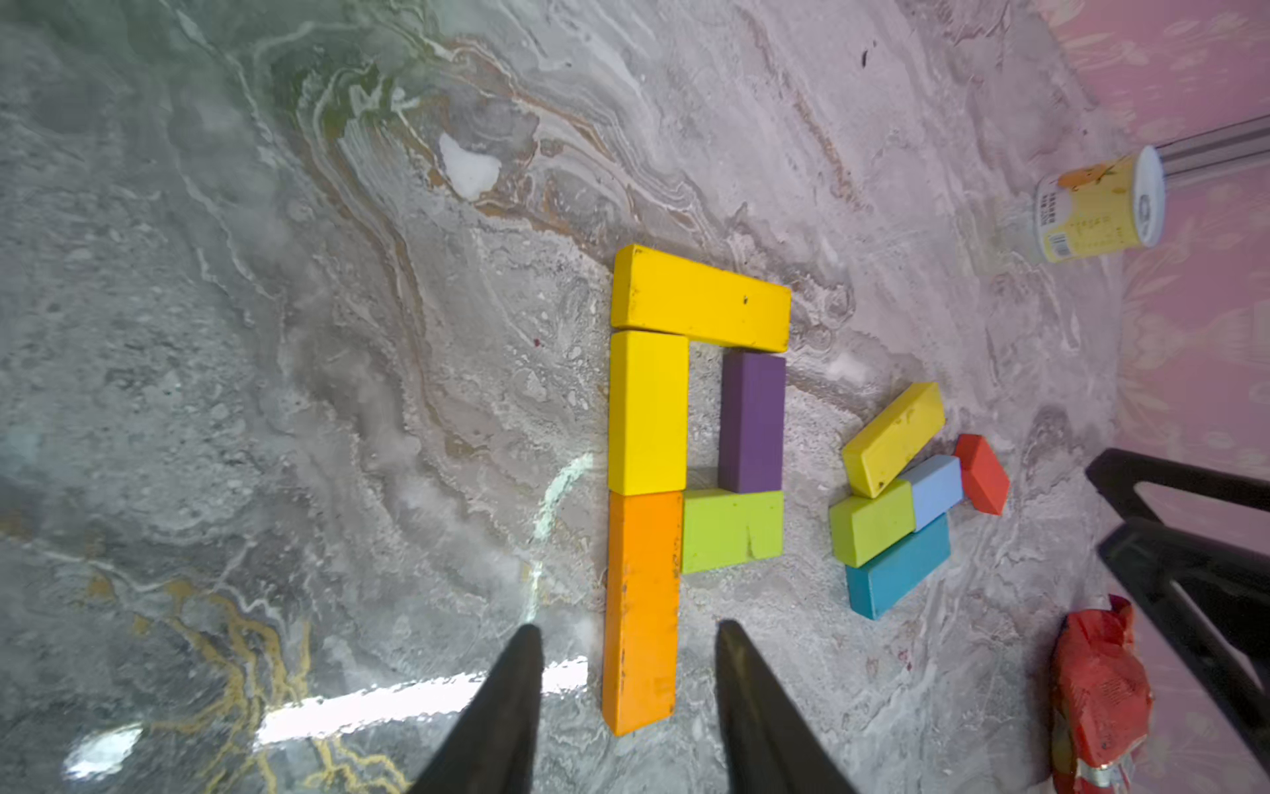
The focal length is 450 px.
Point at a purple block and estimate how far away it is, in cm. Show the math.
Position in the image: (751, 411)
Edge pixels: (749, 492), (754, 352)
Size in the image = sqrt((754 - 749)^2 + (492 - 352)^2) = 140 px
Physical size ≈ 4.9 cm
Distance = focal length * physical size / size in the image = 450 * 4.9 / 140 = 15.8 cm
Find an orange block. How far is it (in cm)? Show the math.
Position in the image: (645, 519)
Edge pixels: (637, 728), (647, 494)
Size in the image = sqrt((647 - 637)^2 + (728 - 494)^2) = 234 px
Physical size ≈ 7.2 cm
Distance = focal length * physical size / size in the image = 450 * 7.2 / 234 = 13.8 cm
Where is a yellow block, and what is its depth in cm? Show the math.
Position in the image: (677, 296)
Edge pixels: (695, 340), (708, 266)
Size in the image = sqrt((708 - 695)^2 + (340 - 266)^2) = 75 px
Physical size ≈ 2.3 cm
Distance = focal length * physical size / size in the image = 450 * 2.3 / 75 = 13.8 cm
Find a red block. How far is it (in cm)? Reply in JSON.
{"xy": [985, 481], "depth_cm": 26.9}
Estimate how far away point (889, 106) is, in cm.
20.8
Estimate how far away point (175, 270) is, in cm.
8.9
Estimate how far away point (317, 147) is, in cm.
9.7
